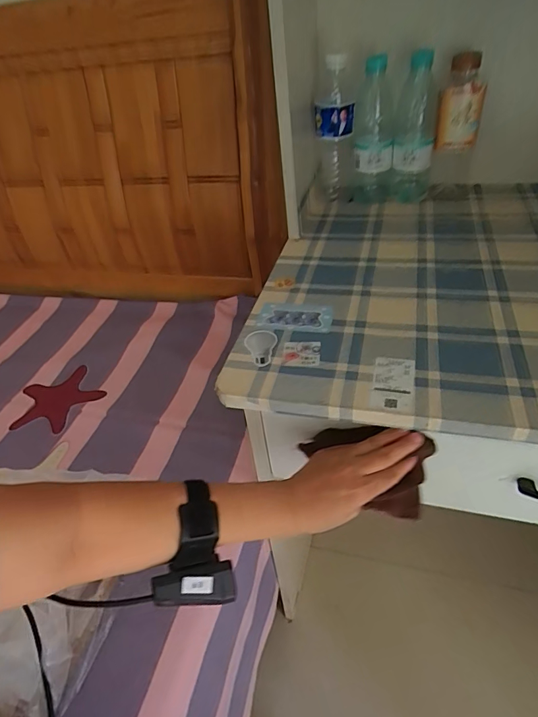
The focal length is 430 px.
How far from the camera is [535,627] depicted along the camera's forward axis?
864mm

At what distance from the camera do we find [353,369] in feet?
1.445

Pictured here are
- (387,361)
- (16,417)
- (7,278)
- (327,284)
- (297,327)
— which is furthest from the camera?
(7,278)

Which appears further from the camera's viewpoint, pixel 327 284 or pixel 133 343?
pixel 133 343

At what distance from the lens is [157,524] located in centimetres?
36.6

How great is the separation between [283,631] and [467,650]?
1.198 feet

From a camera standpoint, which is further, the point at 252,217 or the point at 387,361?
the point at 252,217

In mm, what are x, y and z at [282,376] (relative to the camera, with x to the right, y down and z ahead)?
(14, 19, 446)

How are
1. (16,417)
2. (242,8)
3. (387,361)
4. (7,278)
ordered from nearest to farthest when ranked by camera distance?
1. (387,361)
2. (242,8)
3. (16,417)
4. (7,278)

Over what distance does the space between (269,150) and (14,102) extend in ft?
1.568

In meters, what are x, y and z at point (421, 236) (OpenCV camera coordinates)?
(0.226, -0.180, 0.642)

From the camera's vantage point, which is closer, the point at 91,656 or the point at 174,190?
the point at 91,656

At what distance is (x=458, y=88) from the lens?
0.650 meters

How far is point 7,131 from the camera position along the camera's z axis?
837 mm

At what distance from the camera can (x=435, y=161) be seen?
0.722 metres

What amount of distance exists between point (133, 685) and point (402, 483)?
0.345 metres

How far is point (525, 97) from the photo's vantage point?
772 millimetres

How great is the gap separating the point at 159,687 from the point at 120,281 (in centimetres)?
81.5

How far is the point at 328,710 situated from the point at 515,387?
779 mm

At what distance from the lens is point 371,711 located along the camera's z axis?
810 mm

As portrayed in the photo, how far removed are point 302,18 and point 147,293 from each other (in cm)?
61.4

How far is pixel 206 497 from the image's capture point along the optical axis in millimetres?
395

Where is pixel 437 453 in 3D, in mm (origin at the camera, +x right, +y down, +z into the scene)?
(182, 103, 468)
